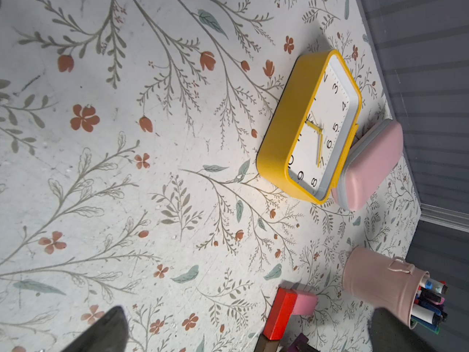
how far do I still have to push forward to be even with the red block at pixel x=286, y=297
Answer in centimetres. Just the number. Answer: 16.1
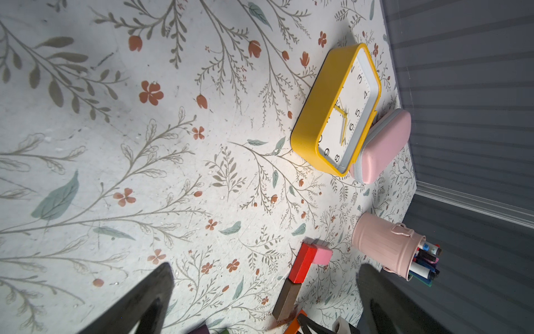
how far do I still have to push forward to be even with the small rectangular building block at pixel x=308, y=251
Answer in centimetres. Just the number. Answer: 15.4
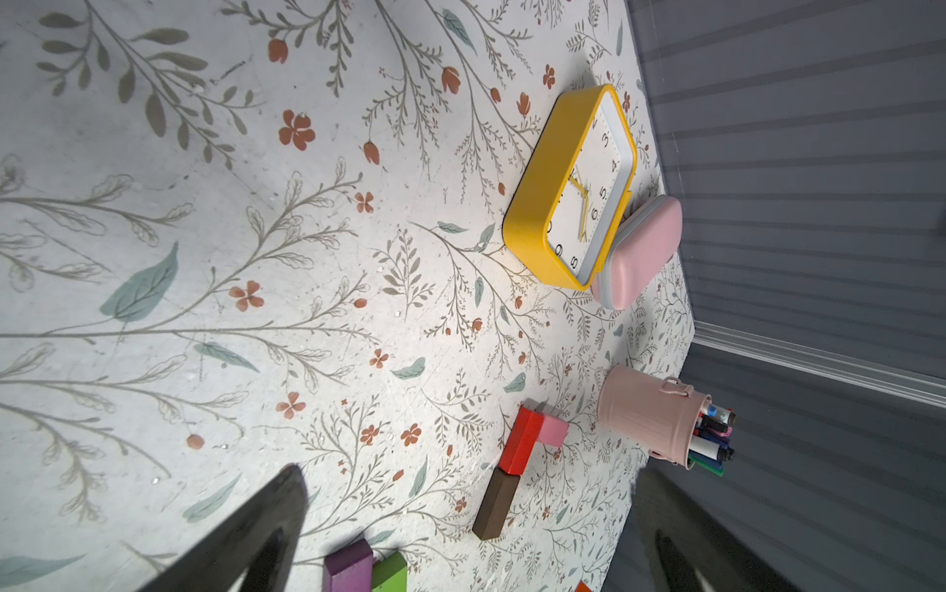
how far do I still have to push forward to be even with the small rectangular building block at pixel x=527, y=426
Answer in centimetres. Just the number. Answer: 17.6
